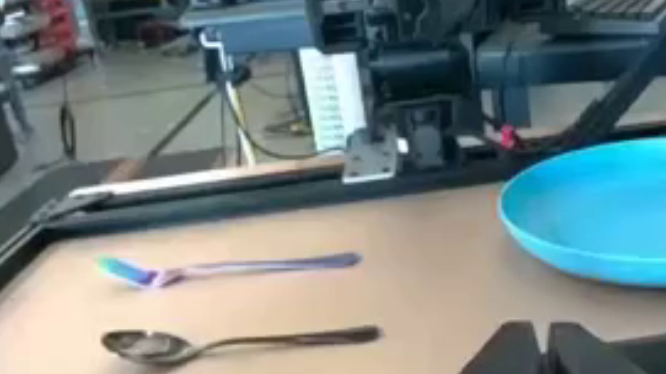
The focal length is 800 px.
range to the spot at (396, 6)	57.0cm.
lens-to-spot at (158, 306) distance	64.4cm.
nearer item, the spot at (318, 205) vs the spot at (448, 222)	The spot at (448, 222).
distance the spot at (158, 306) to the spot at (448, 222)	25.4cm.
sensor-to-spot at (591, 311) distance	50.8cm.
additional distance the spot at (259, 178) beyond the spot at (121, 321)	26.9cm.
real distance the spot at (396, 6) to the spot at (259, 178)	36.6cm.
